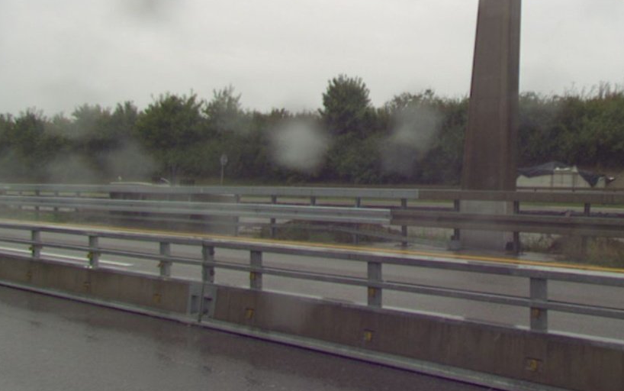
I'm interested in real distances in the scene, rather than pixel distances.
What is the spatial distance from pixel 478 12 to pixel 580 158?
2822cm

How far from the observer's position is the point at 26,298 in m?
10.3

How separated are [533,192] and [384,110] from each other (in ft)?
125

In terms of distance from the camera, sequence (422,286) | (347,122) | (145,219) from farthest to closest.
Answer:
(347,122) > (145,219) > (422,286)

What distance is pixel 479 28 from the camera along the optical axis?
15.3m

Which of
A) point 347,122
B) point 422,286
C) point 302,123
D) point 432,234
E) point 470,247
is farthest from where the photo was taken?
point 302,123

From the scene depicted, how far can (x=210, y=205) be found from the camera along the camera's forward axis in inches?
766

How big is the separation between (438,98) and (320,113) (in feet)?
32.7

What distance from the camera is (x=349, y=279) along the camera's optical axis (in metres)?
10.7

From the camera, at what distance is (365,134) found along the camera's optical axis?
5069cm

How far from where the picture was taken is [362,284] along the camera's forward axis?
10114 millimetres

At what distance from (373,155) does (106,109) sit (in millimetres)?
36802

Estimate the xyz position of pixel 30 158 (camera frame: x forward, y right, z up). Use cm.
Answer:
(8112, -2893, 375)

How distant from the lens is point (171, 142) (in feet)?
212

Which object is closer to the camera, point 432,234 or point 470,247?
point 470,247

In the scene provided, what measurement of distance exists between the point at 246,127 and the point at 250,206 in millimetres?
42057

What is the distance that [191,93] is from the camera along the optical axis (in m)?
66.9

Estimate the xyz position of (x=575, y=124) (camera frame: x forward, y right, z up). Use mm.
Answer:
(40908, 14537, 3819)

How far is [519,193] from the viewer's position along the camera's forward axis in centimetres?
1356

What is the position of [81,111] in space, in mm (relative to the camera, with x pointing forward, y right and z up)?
(76589, -22546, 8026)

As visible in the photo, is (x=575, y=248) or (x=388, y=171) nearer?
(x=575, y=248)

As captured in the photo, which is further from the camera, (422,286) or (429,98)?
(429,98)

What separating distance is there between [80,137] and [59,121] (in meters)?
8.32
